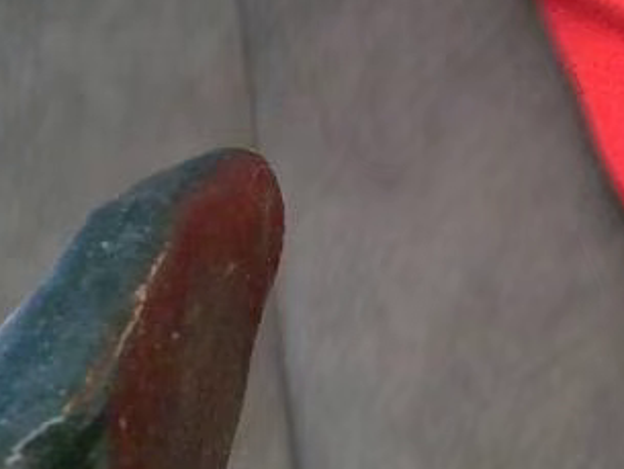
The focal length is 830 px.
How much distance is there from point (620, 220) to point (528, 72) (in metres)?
0.073

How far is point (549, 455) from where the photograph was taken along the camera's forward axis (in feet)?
0.924

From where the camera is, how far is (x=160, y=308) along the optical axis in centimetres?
6.9

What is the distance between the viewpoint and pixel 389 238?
31.7cm

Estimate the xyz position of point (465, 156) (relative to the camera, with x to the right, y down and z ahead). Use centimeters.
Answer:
(6.0, -3.1, 31.9)

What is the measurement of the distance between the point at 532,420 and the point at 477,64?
0.474 ft

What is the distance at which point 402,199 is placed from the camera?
321 mm

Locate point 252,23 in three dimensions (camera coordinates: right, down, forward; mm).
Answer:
(-27, -97, 379)

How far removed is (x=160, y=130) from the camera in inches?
13.81

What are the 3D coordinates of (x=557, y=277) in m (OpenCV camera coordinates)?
(0.089, 0.016, 0.293)

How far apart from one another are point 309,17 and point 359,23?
2.4 centimetres

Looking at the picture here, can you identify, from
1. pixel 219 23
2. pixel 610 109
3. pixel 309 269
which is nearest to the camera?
pixel 610 109

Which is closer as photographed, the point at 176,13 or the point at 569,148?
the point at 569,148

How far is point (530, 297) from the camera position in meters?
0.294

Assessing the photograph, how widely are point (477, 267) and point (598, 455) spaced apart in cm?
7.9

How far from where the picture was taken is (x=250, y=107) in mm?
360

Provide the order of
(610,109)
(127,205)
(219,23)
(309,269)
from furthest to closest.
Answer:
1. (219,23)
2. (309,269)
3. (610,109)
4. (127,205)

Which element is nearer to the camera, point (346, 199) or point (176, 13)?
point (346, 199)

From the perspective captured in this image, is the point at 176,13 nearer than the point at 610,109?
No

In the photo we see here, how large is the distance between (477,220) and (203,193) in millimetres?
238

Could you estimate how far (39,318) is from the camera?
0.229 ft

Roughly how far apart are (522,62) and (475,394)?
0.135 m

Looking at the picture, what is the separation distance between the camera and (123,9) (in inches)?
15.12
